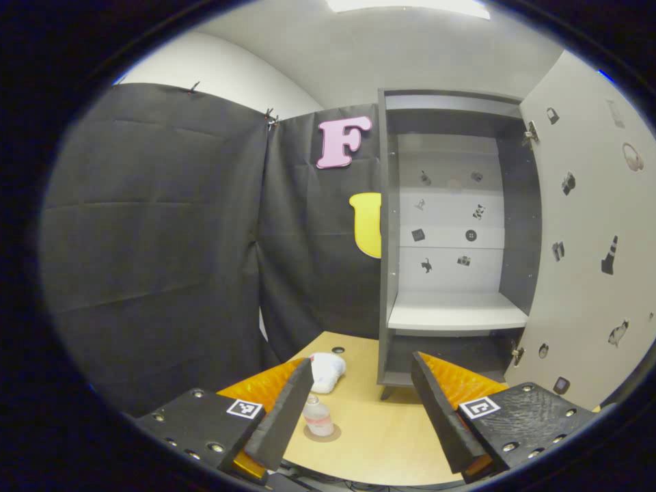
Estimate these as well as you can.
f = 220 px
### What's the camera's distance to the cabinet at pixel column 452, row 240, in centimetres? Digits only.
64.2

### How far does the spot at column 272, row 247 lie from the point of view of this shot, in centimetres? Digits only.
116.2

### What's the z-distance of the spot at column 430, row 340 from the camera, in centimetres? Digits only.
64.8

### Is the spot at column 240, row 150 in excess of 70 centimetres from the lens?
Yes.

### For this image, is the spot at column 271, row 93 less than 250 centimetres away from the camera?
Yes.

